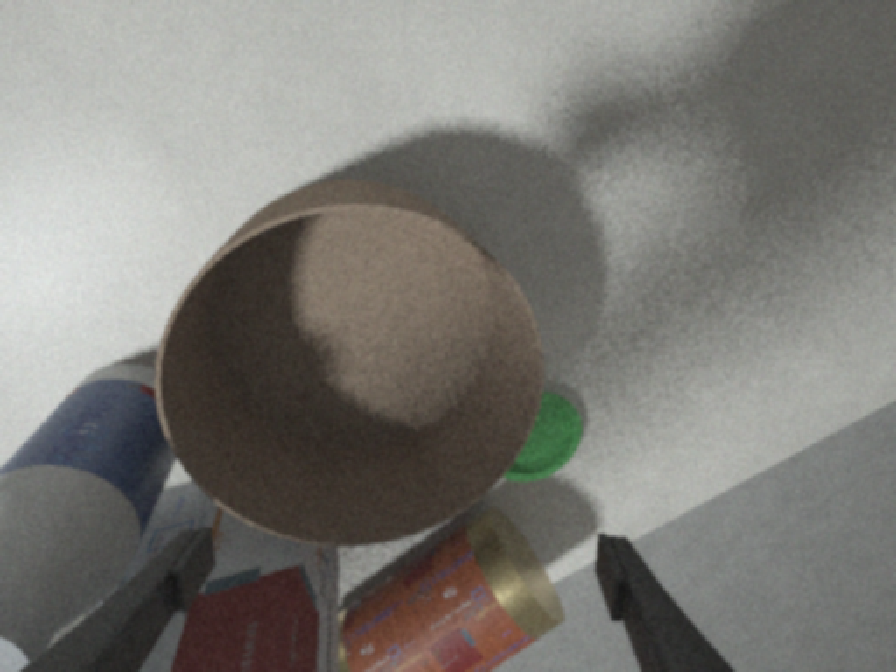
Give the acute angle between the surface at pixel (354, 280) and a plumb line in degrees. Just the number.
90
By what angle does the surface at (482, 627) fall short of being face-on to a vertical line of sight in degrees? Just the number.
24
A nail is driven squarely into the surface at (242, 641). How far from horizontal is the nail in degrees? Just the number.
0
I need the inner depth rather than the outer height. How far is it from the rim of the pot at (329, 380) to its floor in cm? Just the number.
6.6
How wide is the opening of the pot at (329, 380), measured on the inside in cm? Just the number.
13.2
